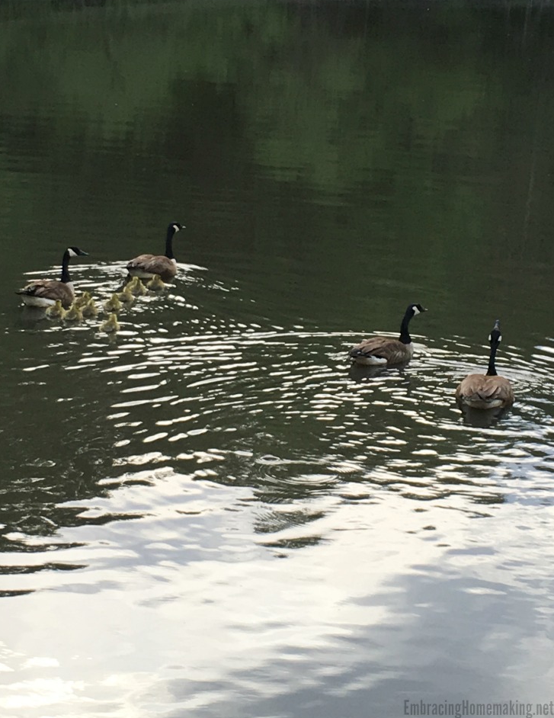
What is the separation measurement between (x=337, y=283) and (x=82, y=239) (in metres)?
6.02

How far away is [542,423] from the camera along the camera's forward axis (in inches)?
576

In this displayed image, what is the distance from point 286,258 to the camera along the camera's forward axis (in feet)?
78.5

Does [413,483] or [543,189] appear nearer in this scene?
[413,483]

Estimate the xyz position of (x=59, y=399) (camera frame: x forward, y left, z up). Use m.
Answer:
(14.66, 2.97, -0.54)

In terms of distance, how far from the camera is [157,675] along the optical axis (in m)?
9.01

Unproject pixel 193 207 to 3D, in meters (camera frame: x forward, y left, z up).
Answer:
(28.97, 2.24, 4.07)

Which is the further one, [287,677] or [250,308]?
[250,308]

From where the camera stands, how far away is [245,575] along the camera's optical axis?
10469 millimetres

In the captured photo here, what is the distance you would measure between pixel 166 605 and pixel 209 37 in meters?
60.8

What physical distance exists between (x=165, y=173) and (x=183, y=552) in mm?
24090

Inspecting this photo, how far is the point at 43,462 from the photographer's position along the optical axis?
41.8 ft

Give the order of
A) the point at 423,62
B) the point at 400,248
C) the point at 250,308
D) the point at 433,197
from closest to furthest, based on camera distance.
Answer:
the point at 250,308 < the point at 400,248 < the point at 433,197 < the point at 423,62

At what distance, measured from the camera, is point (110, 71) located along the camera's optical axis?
51.3 m

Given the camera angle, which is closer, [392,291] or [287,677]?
[287,677]

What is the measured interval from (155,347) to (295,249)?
341 inches

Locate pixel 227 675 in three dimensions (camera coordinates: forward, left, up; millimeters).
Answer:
(9063, 417, -2666)

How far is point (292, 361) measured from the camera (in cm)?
1658

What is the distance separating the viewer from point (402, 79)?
56.6 metres

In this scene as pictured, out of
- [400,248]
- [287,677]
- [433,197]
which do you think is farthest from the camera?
[433,197]

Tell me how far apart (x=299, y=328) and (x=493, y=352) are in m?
3.79

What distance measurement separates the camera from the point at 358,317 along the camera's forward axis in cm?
1961

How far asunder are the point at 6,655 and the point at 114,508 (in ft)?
8.81
